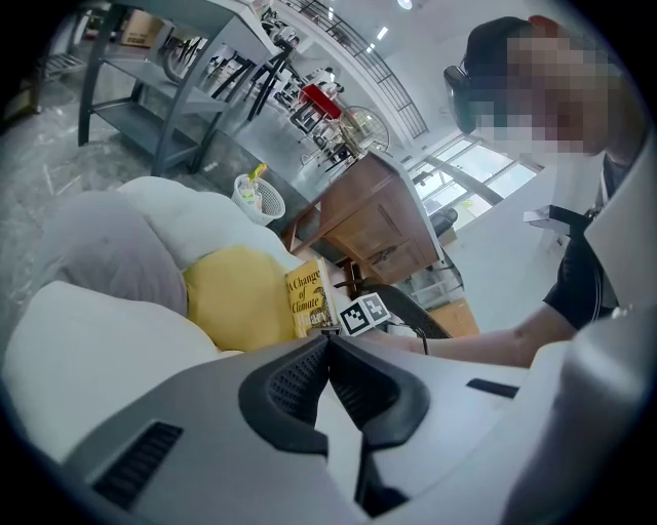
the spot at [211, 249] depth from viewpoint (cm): 38.6
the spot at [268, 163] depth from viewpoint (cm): 78.7
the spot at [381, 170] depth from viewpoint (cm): 49.5
